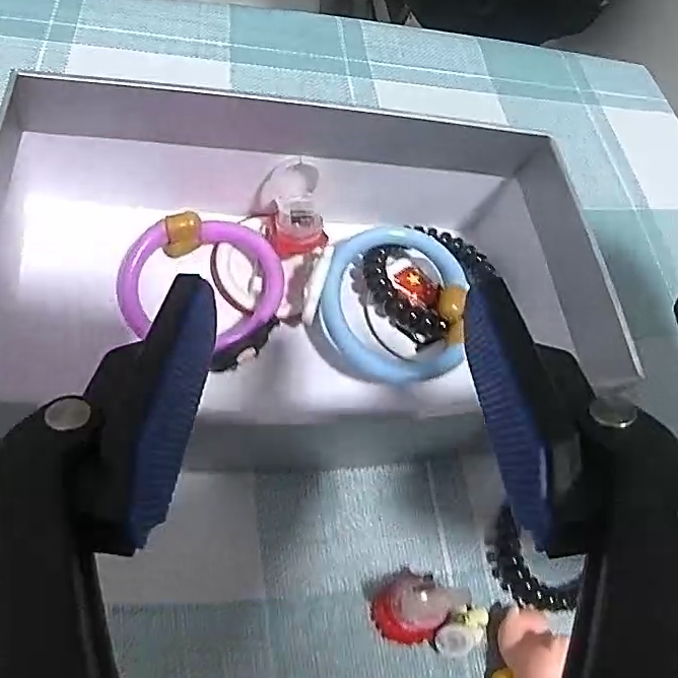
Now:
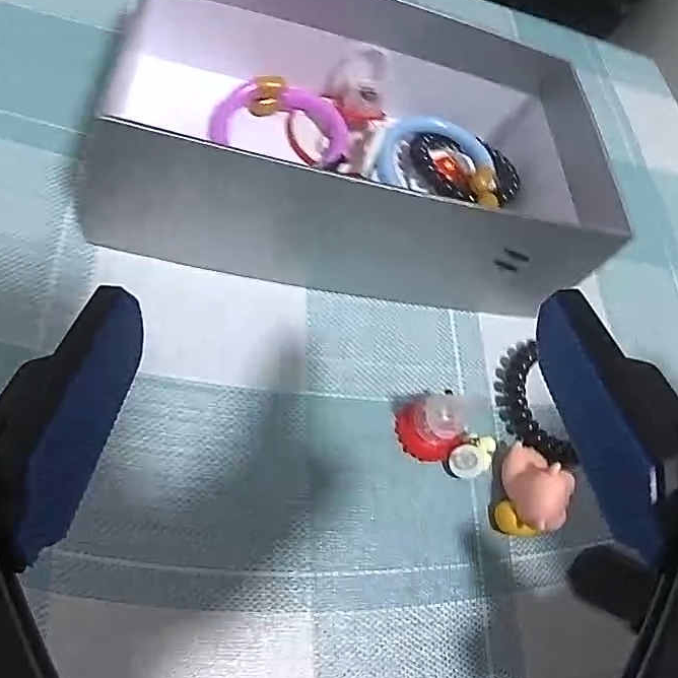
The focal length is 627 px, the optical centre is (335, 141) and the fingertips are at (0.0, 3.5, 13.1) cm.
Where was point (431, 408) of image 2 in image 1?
[411, 585]
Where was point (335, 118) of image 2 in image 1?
[266, 250]
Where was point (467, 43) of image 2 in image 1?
[416, 137]
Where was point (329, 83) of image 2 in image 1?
[256, 202]
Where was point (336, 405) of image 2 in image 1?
[301, 603]
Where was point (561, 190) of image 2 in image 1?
[547, 289]
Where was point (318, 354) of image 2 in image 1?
[273, 547]
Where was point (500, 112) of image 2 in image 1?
[469, 200]
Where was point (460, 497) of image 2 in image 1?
[451, 677]
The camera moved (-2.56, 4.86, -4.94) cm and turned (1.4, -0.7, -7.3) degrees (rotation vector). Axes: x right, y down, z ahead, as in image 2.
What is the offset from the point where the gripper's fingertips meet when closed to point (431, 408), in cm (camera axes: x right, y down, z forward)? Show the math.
Match in image 1: (411, 585)
Lens distortion: too large to triangulate
Estimated depth ≈ 18.8 cm
Right of the camera ≈ 3.1 cm
Down from the camera ≈ 8.6 cm
Offset = (right, down, depth) − fingertips = (3.1, 8.6, 18.8) − (0.0, 3.5, 13.1) = (3.1, 5.1, 5.7) cm
Would the fingertips close on that exact spot? no
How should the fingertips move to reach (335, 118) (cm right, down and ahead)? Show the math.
Match in image 1: (266, 250)
Lens distortion: small
Corrected for the turn = (266, 250) rotated by (-1.4, 0.7, 7.3) degrees = (259, 256)
Disparity in y = 256 − 118 = 138 px
Pixels from centre = 256 − 141 = 115 px
Depth = (focal length × move down − pixels from centre × move ahead) / disparity = (627 × 4.86 − 115 × (-4.94)) / 138 = (3047.22 − (-568.1)) / 138 = 3615.32 / 138 = 26.2 cm
Right of the camera = (x − centre x) × depth / focal length = (335 − 335) × 26.2 / 627 = 0.0 cm
Down from the camera = (y − centre y) × depth / focal length = (118 − 141) × 26.2 / 627 = -1.0 cm
Offset = (right, down, depth) − fingertips = (0.0, -1.0, 26.2) − (0.0, 3.5, 13.1) = (0.0, -4.5, 13.1) cm
Would the fingertips close on that exact spot? no
